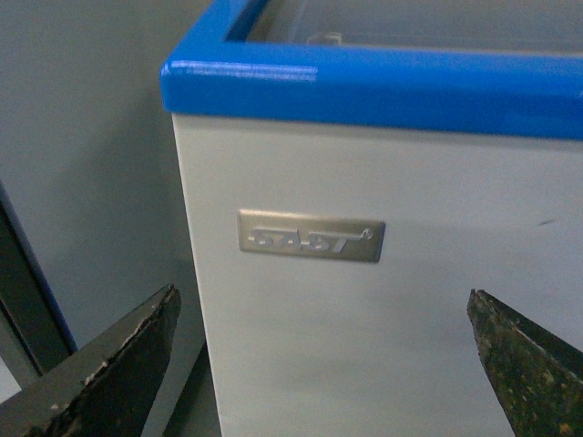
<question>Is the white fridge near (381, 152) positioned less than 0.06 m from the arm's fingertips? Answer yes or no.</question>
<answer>no</answer>
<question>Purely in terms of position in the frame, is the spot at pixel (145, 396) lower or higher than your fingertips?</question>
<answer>lower</answer>
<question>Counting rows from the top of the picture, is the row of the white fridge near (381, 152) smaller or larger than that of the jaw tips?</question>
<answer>smaller</answer>
